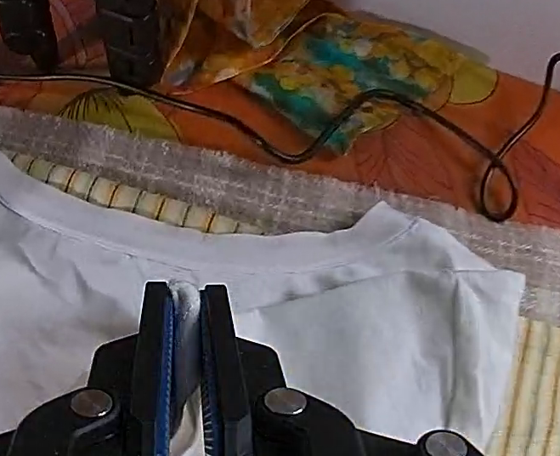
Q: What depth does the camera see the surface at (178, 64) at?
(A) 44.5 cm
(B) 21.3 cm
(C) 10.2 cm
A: (B)
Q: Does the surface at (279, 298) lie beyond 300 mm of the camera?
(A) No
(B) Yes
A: (A)
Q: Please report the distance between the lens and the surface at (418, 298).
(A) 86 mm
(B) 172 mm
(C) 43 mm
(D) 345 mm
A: (B)
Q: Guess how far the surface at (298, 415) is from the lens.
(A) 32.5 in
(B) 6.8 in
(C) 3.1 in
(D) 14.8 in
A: (C)
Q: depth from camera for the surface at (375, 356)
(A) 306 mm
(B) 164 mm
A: (B)
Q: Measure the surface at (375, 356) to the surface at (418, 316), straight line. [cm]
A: 2.0 cm
